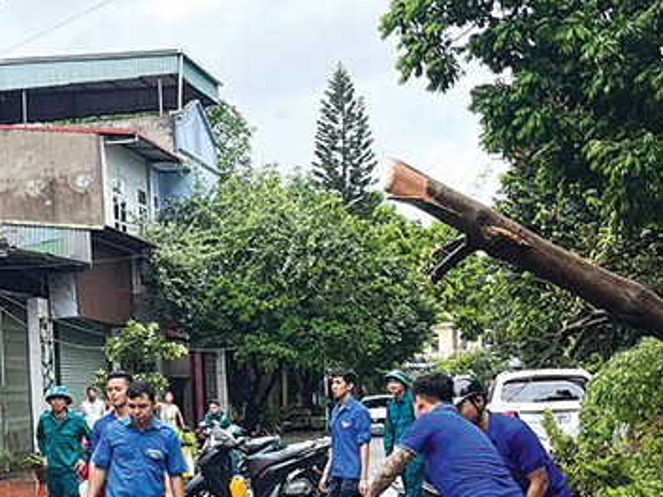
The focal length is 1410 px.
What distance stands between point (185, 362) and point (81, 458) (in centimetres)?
2532

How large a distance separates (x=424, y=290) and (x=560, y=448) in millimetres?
27117

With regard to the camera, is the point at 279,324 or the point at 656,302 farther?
the point at 279,324

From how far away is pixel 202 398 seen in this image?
4189 centimetres

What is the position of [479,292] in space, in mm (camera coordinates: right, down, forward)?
(2838, 880, 28030)

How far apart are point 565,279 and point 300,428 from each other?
39.0 meters

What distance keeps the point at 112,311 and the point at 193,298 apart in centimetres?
347

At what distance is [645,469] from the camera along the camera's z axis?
1435cm

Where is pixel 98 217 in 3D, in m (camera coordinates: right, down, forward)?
(-5.74, -0.78, 34.66)

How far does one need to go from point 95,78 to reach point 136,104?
9.35ft

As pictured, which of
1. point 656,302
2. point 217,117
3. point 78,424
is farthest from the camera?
point 217,117

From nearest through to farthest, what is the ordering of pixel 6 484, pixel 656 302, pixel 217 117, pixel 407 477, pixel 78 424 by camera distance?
pixel 656 302 < pixel 407 477 < pixel 78 424 < pixel 6 484 < pixel 217 117

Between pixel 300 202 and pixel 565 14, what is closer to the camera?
pixel 565 14

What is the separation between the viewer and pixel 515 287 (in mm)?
27083

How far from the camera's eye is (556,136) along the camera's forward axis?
690 inches

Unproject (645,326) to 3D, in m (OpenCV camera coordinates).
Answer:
(1.43, 0.37, 6.72)

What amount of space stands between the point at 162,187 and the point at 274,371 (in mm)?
6685

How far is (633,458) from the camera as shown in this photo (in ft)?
47.8

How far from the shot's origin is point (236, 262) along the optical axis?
36593mm

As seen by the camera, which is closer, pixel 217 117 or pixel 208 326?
pixel 208 326

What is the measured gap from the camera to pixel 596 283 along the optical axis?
6524mm

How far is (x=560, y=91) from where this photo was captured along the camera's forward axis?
17.4 meters

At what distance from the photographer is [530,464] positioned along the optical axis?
24.1ft
